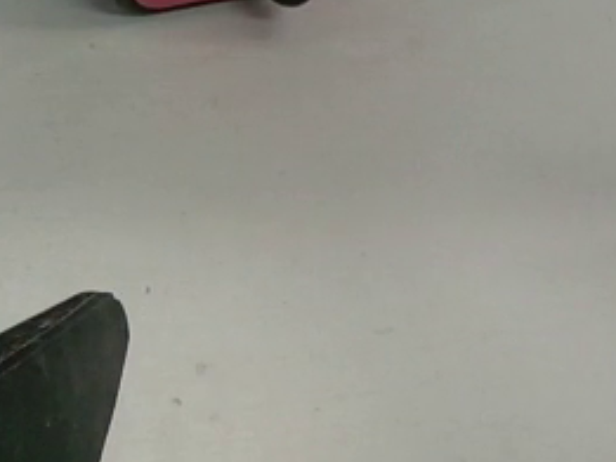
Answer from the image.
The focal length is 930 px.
The camera depth at pixel [317, 95] is 53.8 cm.
The depth of pixel [376, 170] is 53.1 cm.
The depth of pixel [463, 123] is 57.6 cm.
The actual distance between pixel [586, 57] and pixel [22, 345] is close to 60.1 cm.
